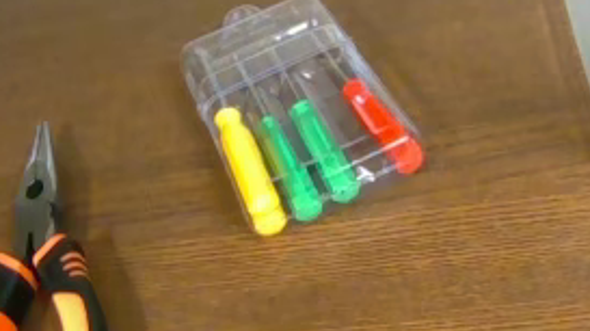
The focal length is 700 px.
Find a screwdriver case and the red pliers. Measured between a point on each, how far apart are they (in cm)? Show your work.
Screwdriver case: at (316, 135), depth ≈ 28.3 cm
Red pliers: at (46, 262), depth ≈ 25.8 cm
Difference across the image ≈ 11.0 cm
Depth difference = 28.3 - 25.8 = 2.5 cm
Distance = sqrt(difference across the image^2 + depth difference^2) = sqrt(11.0^2 + 2.5^2) = 11.3 cm
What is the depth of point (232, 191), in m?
0.285
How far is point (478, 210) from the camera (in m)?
0.257
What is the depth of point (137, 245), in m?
0.277
